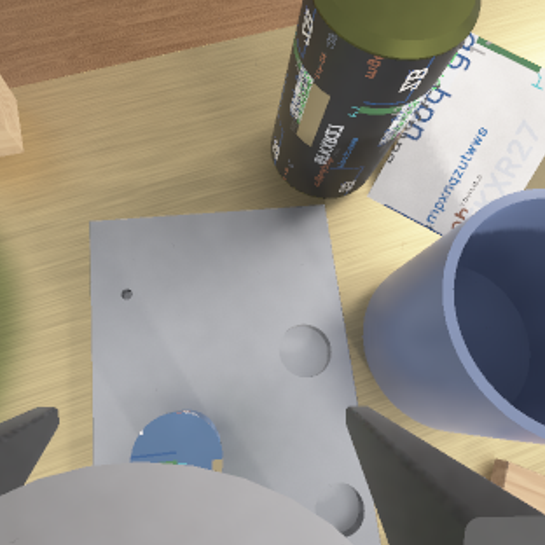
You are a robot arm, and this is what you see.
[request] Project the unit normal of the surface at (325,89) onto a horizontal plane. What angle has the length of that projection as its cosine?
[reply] 0 deg
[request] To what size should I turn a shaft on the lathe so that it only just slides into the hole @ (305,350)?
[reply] 2.8 cm
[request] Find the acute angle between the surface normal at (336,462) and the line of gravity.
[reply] 0 deg
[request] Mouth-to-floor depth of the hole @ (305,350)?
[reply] 0.7 cm
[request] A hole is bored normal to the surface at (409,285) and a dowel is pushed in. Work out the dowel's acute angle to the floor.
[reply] 0 deg
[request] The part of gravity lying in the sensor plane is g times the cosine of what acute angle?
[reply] 72 deg
